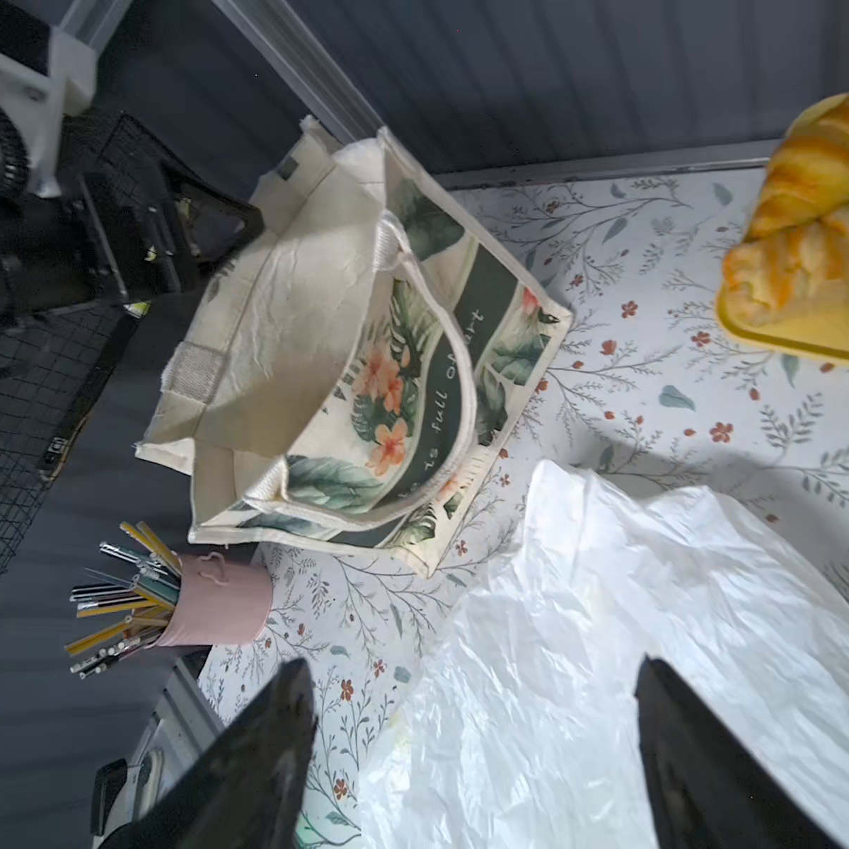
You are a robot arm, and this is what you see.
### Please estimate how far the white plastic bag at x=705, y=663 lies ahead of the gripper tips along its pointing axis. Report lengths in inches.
4.7 inches.

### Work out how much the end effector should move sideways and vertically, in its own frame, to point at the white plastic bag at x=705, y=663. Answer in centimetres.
Right: 13.3 centimetres / down: 15.5 centimetres.

